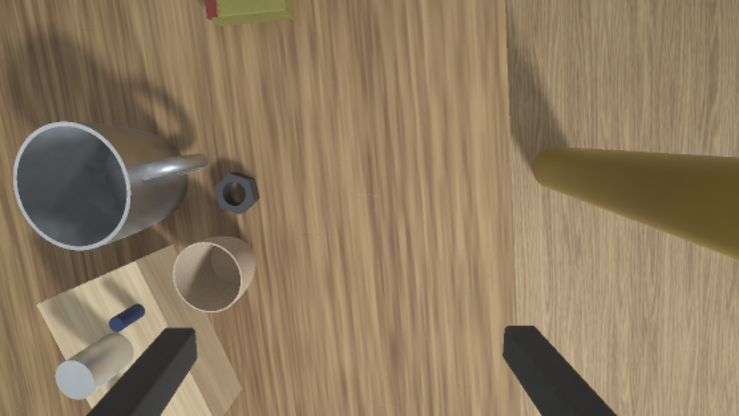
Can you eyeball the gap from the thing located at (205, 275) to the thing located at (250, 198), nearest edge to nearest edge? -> 1.7 cm
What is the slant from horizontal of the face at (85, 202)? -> 86°
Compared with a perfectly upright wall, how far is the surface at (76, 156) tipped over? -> 4°
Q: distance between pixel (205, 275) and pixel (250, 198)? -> 6.7 cm
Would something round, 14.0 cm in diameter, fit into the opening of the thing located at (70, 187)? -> Nope
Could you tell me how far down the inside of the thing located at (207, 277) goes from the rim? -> 4.2 cm
